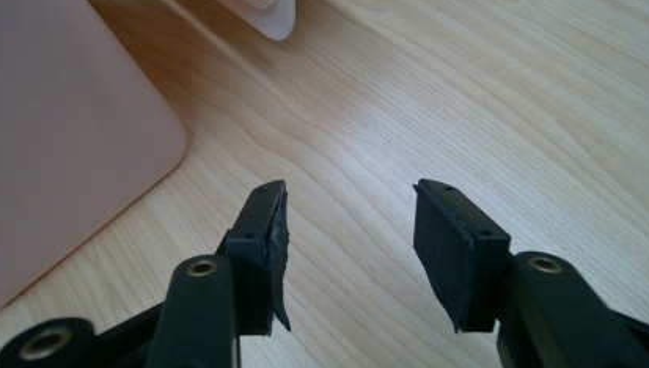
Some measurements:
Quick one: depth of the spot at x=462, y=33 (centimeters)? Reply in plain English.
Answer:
21.8 cm.
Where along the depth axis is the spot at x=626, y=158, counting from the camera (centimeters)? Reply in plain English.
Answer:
Maybe 17.7 cm.
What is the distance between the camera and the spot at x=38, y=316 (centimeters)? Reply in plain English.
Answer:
I'd say 16.9 cm.
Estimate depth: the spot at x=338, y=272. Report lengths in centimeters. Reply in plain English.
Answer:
16.6 cm, roughly.
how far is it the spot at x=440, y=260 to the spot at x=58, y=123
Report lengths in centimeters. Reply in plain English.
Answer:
14.6 cm or so.
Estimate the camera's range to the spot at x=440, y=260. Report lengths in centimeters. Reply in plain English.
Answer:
8.6 cm or so.
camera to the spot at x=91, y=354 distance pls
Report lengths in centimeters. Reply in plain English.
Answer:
Estimated at 5.5 cm.
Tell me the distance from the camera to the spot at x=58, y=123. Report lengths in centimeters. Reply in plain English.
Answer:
Estimated at 13.1 cm.
